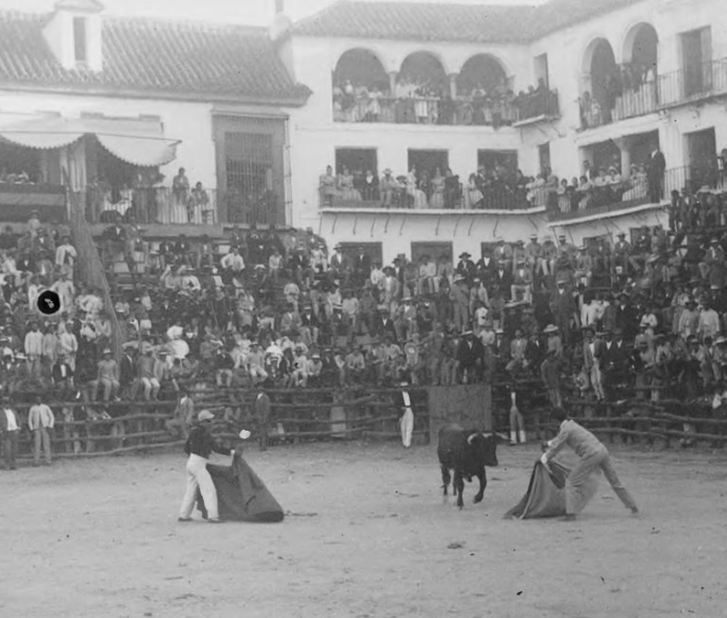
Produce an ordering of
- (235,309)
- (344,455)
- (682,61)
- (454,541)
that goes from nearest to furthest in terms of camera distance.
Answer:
1. (454,541)
2. (344,455)
3. (235,309)
4. (682,61)

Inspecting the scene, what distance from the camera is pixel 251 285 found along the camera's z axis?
116 feet

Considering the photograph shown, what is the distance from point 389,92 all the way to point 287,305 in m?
12.6

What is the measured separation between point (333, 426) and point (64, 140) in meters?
11.8

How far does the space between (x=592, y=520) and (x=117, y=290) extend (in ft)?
61.6

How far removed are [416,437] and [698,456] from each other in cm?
690

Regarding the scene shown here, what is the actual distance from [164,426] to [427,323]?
7.72 m

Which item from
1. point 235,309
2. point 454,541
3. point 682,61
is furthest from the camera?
point 682,61

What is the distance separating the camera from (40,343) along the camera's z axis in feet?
93.8

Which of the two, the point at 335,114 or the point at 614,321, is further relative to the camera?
the point at 335,114

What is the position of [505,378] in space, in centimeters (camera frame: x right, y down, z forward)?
(293, 142, 3041)

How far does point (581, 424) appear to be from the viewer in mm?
28922

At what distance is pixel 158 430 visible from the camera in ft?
94.1

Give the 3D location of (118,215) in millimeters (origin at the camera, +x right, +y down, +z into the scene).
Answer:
(-6189, -2354, 37312)

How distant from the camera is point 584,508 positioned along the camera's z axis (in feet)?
59.2

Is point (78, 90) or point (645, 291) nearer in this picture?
point (645, 291)

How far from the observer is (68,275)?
32.4 m

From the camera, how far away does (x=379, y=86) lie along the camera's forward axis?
44688 millimetres

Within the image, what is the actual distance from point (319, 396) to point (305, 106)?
14.8m

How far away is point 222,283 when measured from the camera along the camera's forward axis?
35.1 metres

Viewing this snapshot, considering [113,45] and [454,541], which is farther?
[113,45]

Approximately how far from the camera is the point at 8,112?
38.8 metres

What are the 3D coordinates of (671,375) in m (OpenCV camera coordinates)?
(5.67, 1.23, 27.22)
